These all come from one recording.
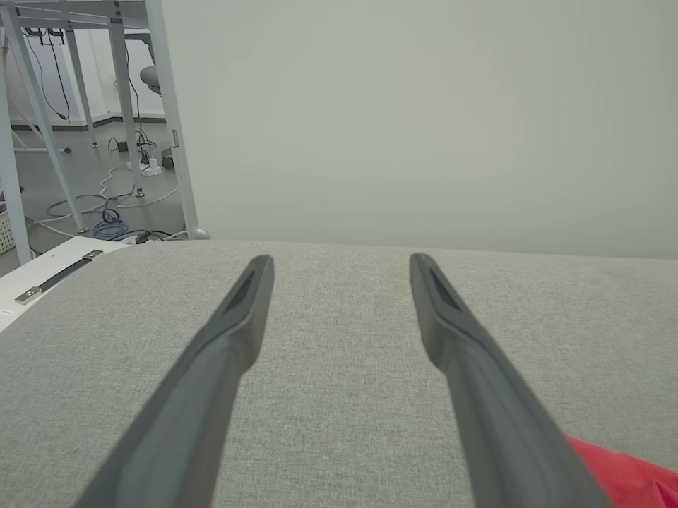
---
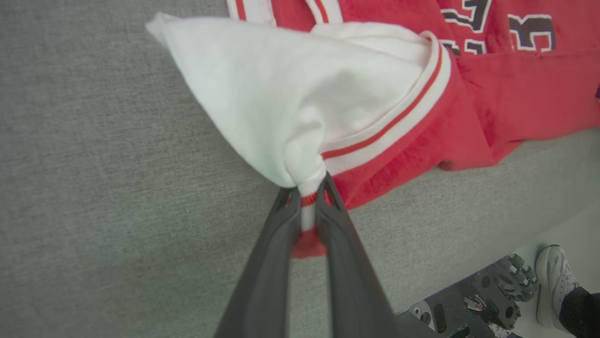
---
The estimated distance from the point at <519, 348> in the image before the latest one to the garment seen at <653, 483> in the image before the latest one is 12 cm.
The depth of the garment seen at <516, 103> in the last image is 15 cm.
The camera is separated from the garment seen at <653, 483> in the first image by 20 cm.
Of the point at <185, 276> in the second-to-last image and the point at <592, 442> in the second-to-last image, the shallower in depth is the point at <592, 442> in the second-to-last image.
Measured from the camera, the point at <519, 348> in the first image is 31 cm away.
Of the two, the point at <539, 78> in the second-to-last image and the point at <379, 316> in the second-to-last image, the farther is the point at <539, 78> in the second-to-last image.
